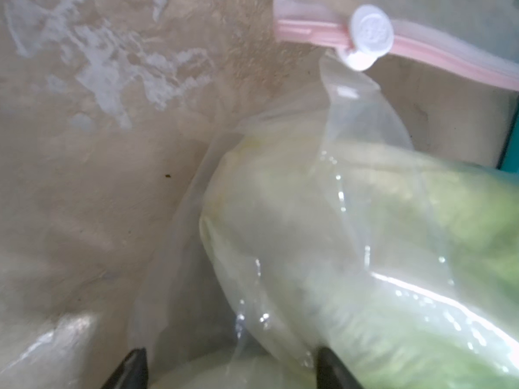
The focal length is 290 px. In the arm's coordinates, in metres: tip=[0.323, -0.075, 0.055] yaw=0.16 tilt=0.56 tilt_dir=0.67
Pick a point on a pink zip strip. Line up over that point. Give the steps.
Pink zip strip: pixel (461, 56)
Spot straight below the gripper: (192, 304)
Error right in the picture ≈ 0.085 m
Error up in the picture ≈ 0.092 m
Picture right, in the arm's axes = (cos(yaw), sin(yaw)) = (cos(0.16), sin(0.16)) = (0.987, 0.159)
Picture up, in the arm's axes = (-sin(yaw), cos(yaw)) = (-0.159, 0.987)
Move = error right × picture right + error up × picture up = 0.085 × (0.987, 0.159) + 0.092 × (-0.159, 0.987) = (0.069, 0.104) m
Target = tip + move = (0.323, -0.075) + (0.069, 0.104) = (0.392, 0.029) m
Distance to move = √(0.069² + 0.104²) = 0.125 m
Already lined up (within 0.02 m)? 0.125 ≥ 0.02, so no
